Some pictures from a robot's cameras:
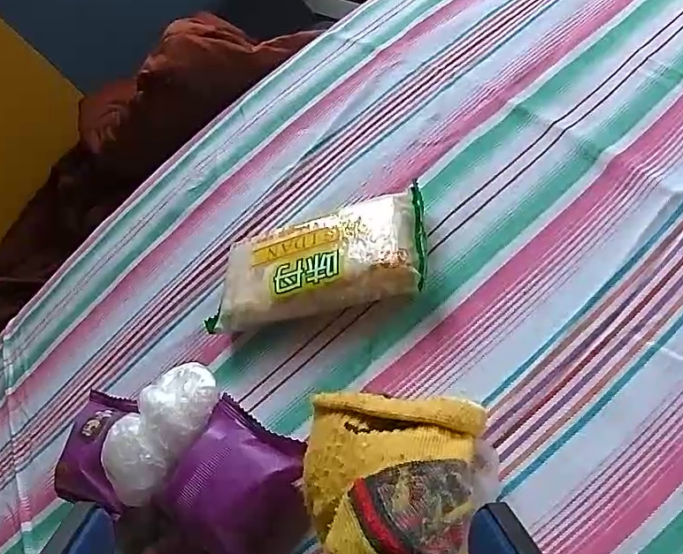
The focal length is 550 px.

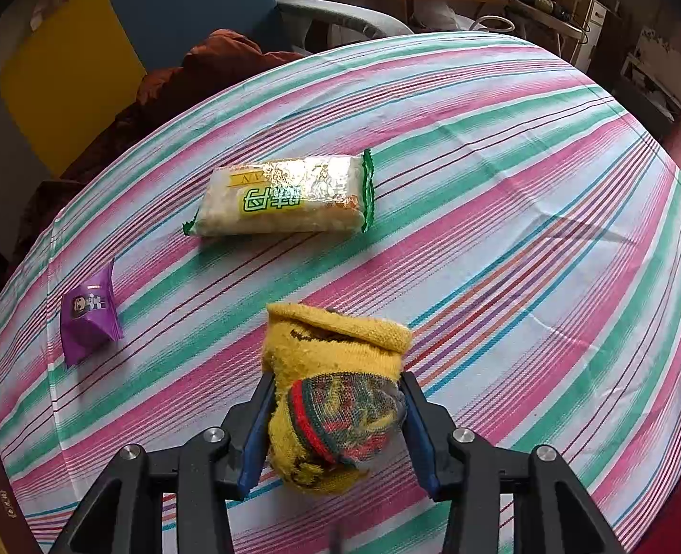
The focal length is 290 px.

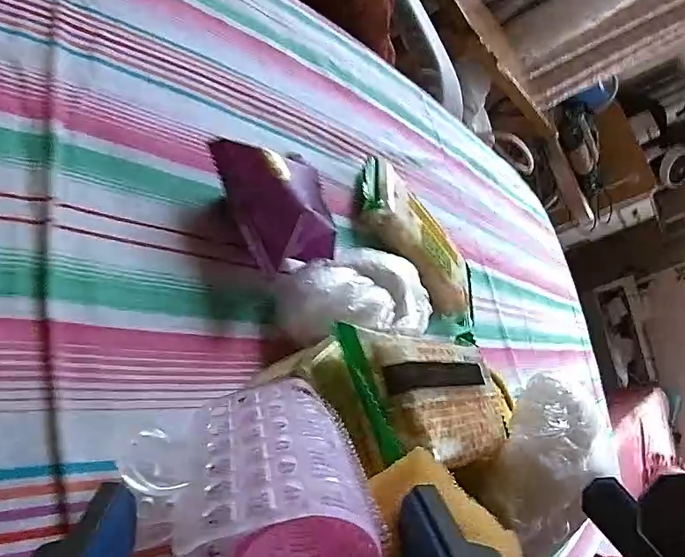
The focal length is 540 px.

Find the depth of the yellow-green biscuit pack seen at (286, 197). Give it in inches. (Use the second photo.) 5.8 in
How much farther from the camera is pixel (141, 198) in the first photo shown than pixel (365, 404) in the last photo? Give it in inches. 8.5 in
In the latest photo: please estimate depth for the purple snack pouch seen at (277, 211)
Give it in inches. 7.6 in
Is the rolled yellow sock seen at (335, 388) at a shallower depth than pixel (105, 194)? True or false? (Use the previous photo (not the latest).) True
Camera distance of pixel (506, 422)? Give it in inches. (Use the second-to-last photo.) 4.2 in
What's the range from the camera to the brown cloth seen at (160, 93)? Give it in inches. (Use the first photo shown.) 16.4 in
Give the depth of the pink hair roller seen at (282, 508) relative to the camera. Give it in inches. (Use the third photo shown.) 3.8 in
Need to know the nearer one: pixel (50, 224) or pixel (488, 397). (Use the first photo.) Pixel (488, 397)
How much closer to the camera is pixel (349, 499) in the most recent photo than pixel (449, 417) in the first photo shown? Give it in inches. 2.1 in
